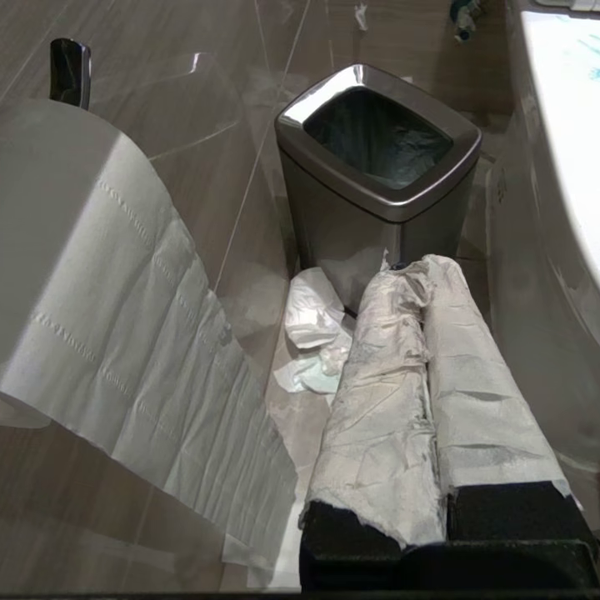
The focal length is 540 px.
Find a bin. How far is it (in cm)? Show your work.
Location: (377, 144)
Opposite edges: (293, 223), (468, 121)
Size in pixels = √((468 - 293)² + (223 - 121)²) = 203 px
Actual size ≈ 27.3 cm
Depth = focal length × actual size / size in pixels = 540 × 27.3 / 203 = 72.6 cm
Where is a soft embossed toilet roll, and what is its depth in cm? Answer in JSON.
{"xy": [40, 298], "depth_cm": 16.3}
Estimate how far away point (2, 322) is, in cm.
15.5
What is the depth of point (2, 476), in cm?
27.8
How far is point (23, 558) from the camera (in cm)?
29.9
